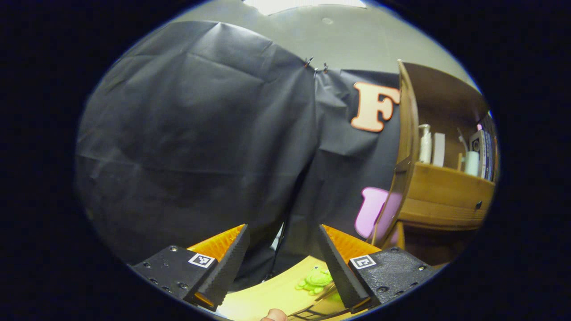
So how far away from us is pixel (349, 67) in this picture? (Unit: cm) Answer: approx. 75.6cm
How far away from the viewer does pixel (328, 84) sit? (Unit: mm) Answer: approx. 751mm
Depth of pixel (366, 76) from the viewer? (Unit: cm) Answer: approx. 64.8cm
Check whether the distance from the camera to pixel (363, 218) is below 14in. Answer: no
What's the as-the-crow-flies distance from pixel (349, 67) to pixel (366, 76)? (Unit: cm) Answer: approx. 21.1cm
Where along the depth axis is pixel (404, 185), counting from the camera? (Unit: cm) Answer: approx. 26.2cm
